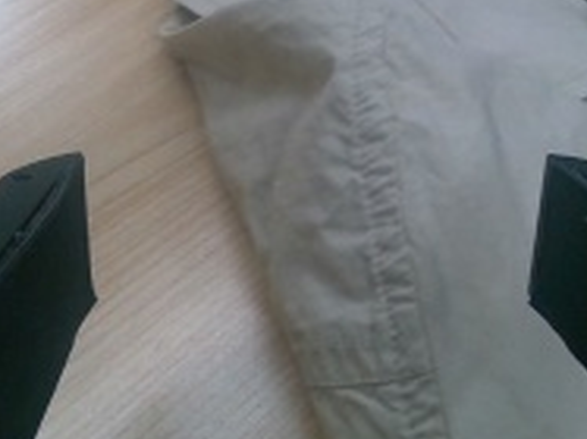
how far away is the spot at pixel (145,246) from the spot at pixel (459,136)
[A] 77 mm
[B] 39 mm
[A]
how far away is the spot at pixel (14,61) from the spot at pixel (17,227)
[A] 562 mm
[B] 129 mm
[C] 269 mm
[B]
how far away is the spot at pixel (17,349) from the spot at pixel (441,45)
[A] 61 mm
[B] 92 mm
[C] 138 mm
[D] 41 mm
[B]
From where this photo was taken, how far away is the spot at pixel (441,45)?
[A] 128 mm
[B] 65 mm
[C] 33 mm
[D] 251 mm
[A]
Can you see whether the spot at pixel (346,205) or the spot at pixel (17,227) is farther from the camera?
[A] the spot at pixel (346,205)
[B] the spot at pixel (17,227)
[A]
Give me the range from the camera to the spot at pixel (145,246).
[A] 158 mm
[B] 337 mm
[A]
i need the depth for the spot at pixel (14,61)
[A] 186 mm
[B] 332 mm
[C] 105 mm
[D] 59 mm
[A]
Range to the spot at pixel (459,136)?
[A] 257 mm
[B] 119 mm
[B]
